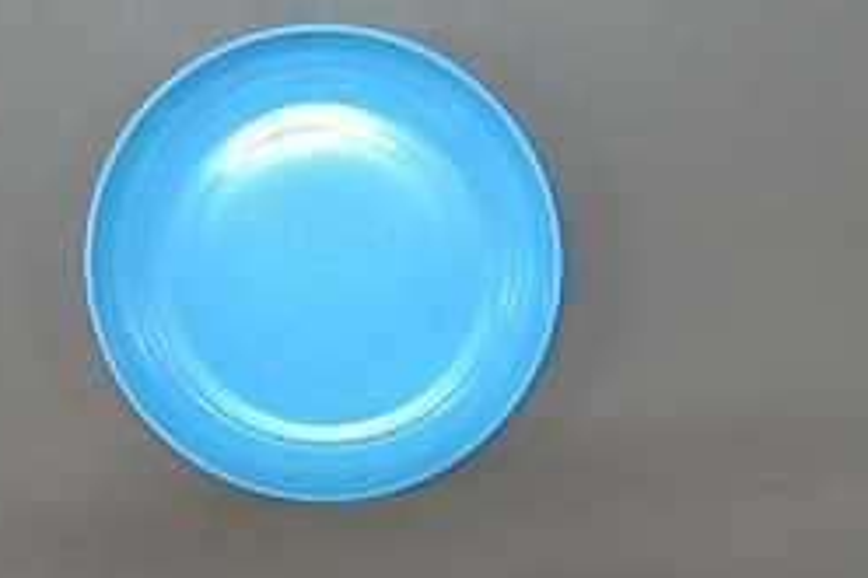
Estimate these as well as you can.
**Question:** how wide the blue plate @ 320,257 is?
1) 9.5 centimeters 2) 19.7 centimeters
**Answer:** 2

